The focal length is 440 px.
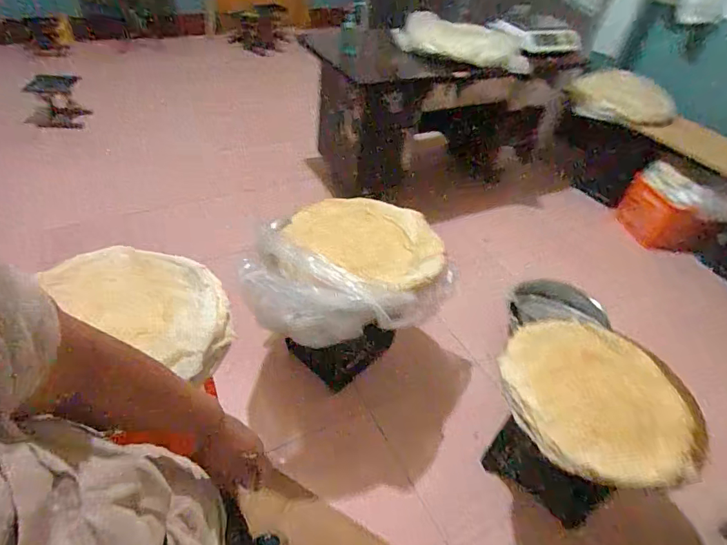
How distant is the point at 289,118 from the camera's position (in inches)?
52.41

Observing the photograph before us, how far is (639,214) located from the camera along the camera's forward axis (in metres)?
2.40

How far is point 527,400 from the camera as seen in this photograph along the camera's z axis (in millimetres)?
1107

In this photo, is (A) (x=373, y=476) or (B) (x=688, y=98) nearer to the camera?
(A) (x=373, y=476)

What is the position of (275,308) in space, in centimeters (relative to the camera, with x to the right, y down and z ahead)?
(-25.0, 10.2, 122.6)

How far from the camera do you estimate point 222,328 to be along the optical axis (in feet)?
3.52

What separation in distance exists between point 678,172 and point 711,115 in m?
0.27

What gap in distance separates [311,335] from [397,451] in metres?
0.62

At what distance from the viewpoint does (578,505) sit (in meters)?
1.34

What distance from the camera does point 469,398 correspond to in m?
1.65

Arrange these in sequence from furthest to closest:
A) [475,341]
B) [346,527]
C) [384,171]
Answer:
[475,341], [384,171], [346,527]

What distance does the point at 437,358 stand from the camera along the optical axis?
165.7cm

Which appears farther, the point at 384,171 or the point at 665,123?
the point at 665,123

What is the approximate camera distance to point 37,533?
0.20 meters

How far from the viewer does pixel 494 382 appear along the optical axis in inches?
64.05

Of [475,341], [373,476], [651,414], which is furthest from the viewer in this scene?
[475,341]

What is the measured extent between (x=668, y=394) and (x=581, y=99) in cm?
181.6

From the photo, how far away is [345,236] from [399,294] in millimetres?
381

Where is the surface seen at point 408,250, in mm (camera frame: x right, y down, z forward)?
(147, -75, 1503)

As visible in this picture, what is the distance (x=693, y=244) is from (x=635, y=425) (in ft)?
5.36

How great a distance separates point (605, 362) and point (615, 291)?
1.55 meters

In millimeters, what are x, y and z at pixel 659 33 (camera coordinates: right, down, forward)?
(1340, -1083, 2057)

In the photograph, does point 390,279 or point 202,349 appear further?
point 390,279
